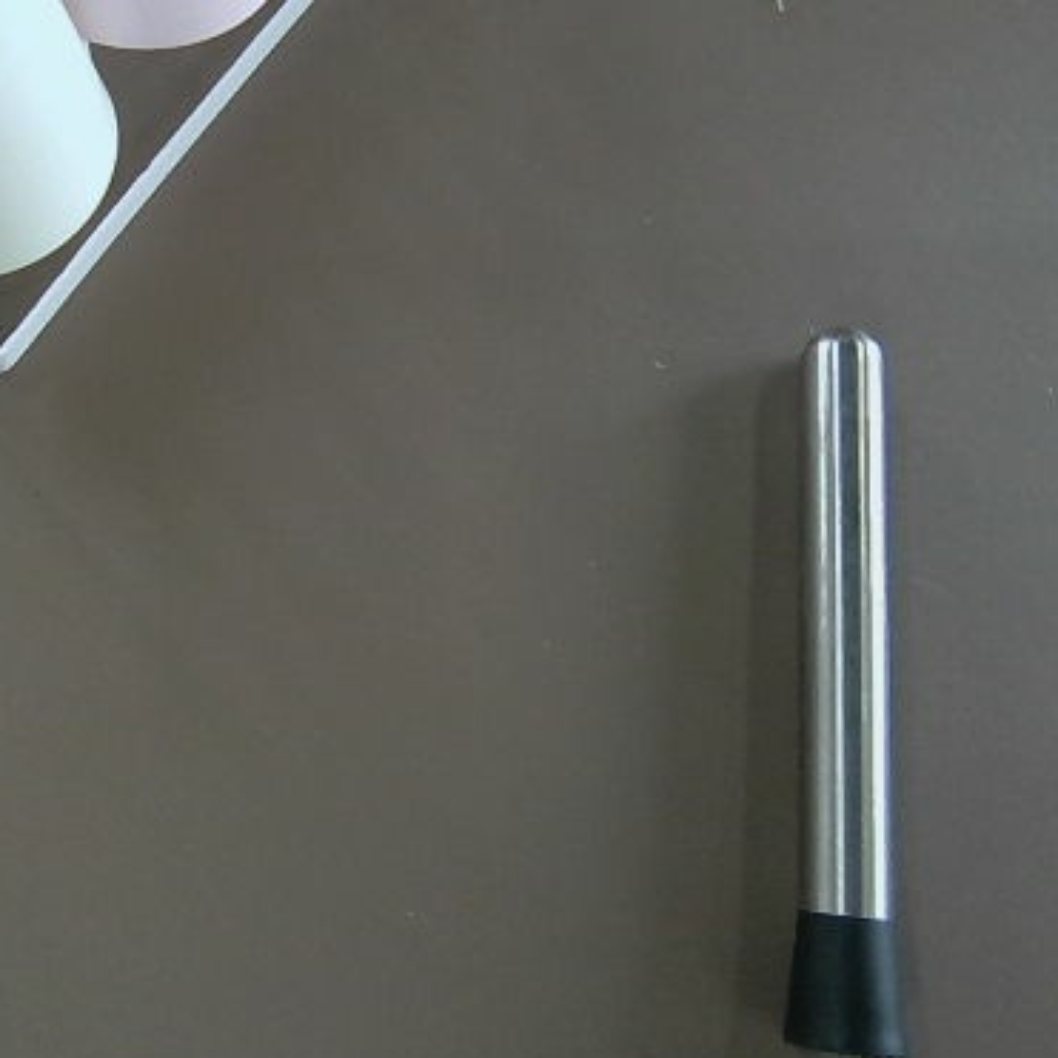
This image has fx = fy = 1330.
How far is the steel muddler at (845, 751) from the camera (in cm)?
38.3
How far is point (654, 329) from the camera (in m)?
0.42
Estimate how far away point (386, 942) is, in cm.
36.9
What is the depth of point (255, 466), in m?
0.40
